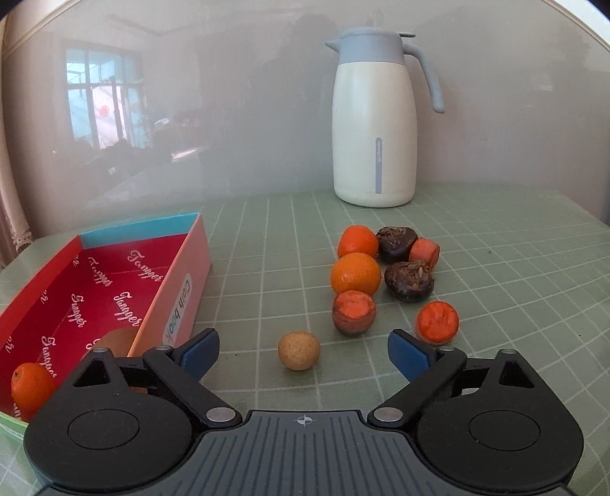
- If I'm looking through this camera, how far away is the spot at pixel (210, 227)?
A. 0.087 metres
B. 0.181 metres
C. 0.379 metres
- C
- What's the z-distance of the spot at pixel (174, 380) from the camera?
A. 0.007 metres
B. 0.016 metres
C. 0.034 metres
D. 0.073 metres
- D
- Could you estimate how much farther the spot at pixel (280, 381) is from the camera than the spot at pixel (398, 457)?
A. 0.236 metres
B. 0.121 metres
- B
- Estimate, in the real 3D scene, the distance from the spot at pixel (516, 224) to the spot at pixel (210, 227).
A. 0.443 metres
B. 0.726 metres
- A
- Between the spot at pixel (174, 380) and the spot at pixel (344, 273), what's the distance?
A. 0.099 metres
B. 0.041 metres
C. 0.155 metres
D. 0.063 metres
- C
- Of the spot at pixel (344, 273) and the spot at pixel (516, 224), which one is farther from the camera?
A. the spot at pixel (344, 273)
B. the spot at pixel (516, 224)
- B
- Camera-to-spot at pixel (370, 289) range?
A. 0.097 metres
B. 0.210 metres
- B
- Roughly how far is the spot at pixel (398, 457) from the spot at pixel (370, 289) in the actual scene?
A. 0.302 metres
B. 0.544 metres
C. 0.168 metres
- C
